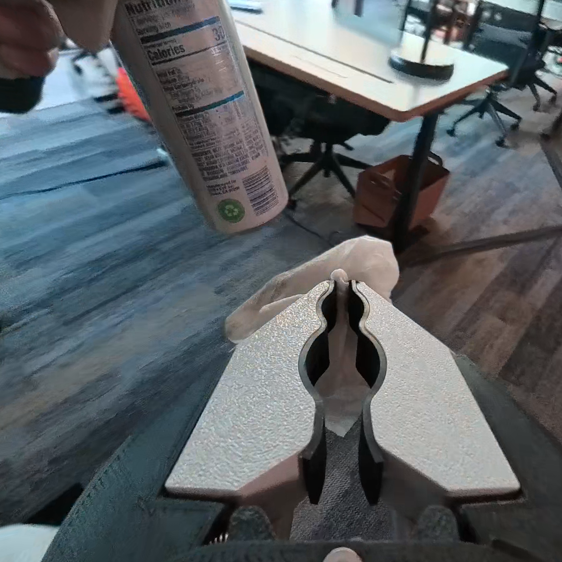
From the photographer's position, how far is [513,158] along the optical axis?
2574 millimetres

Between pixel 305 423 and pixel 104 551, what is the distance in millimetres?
37

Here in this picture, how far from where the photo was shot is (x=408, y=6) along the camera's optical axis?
5.624 feet

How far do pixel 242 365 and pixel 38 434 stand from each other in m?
1.455

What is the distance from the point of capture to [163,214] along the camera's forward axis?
208.1 centimetres

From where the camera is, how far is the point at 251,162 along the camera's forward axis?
24.6cm

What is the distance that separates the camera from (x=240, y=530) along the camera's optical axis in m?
0.055

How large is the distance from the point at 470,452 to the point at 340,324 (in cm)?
7.4

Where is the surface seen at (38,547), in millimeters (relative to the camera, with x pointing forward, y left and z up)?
(302, 184, -209)

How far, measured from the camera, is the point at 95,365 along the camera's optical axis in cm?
143.4

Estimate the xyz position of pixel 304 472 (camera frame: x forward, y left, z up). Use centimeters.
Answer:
(6.8, -0.5, -3.7)

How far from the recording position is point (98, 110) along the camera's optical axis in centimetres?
293.2

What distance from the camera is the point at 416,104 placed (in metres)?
1.106

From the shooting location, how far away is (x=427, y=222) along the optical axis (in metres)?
2.026

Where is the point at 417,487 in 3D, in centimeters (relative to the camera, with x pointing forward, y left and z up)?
(6.0, -2.5, -3.8)
